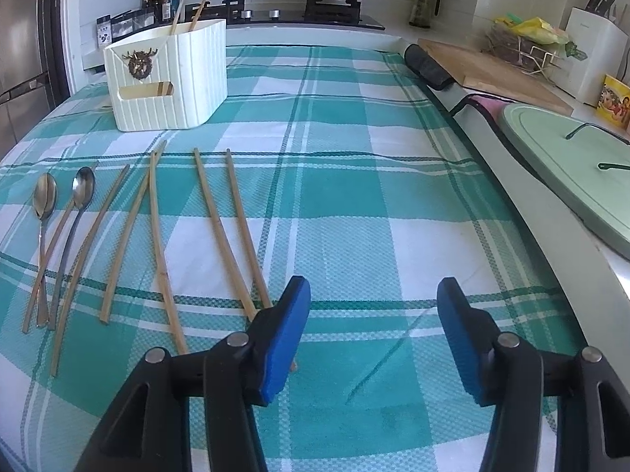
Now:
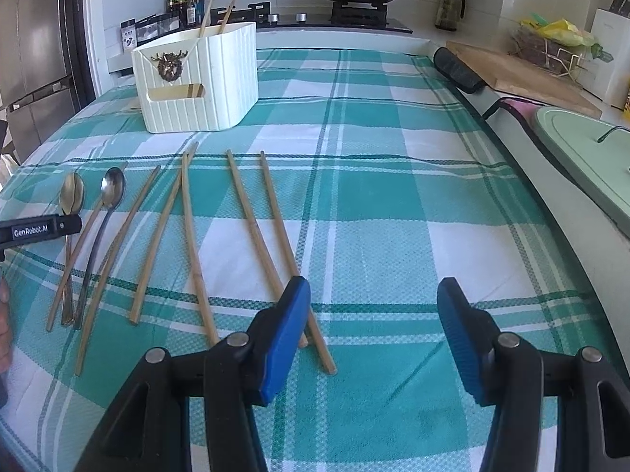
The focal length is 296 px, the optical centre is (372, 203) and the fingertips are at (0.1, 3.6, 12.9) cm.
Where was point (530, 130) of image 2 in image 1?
[496, 126]
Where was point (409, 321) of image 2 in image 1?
[369, 318]
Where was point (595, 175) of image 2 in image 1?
[562, 172]
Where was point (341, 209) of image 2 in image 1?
[303, 207]
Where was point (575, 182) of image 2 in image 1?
[541, 180]
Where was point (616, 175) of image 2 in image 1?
[585, 172]
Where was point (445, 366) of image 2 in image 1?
[406, 363]
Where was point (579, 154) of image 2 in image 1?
[546, 151]
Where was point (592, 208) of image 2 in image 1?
[558, 205]
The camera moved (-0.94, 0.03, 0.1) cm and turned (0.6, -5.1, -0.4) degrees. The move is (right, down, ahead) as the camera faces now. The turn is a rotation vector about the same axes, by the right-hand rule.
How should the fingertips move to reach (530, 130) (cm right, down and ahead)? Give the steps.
Same point in image 1: (496, 126)
Lens distortion: too large to triangulate
Depth by eye ≈ 26.8 cm
Right of the camera ≈ 16.4 cm
Down from the camera ≈ -7.6 cm
Offset = (right, down, depth) − fingertips = (16.4, -7.6, 26.8) − (0.1, 3.6, 12.9) = (16.3, -11.2, 13.9) cm
Would the fingertips close on that exact spot? no
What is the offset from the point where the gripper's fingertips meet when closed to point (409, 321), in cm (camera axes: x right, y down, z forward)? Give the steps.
Same point in image 1: (369, 318)
Lens distortion: too large to triangulate
Depth by eye ≈ 17.4 cm
Right of the camera ≈ 2.3 cm
Down from the camera ≈ 7.4 cm
Offset = (right, down, depth) − fingertips = (2.3, 7.4, 17.4) − (0.1, 3.6, 12.9) = (2.2, 3.8, 4.5) cm
Would the fingertips close on that exact spot? no
